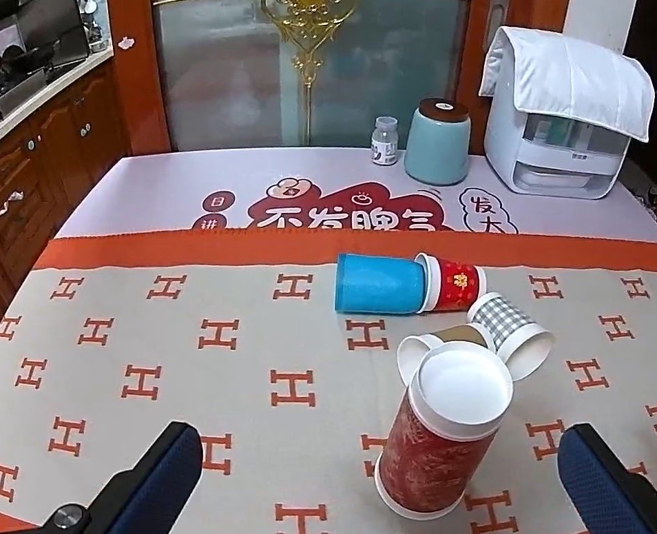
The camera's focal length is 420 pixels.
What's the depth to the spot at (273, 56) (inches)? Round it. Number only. 30
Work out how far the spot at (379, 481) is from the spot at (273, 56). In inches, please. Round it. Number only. 30
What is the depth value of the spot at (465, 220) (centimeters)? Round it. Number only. 66
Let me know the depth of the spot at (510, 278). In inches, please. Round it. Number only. 22
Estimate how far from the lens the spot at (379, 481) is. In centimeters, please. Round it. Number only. 35
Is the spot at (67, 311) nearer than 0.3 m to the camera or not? No
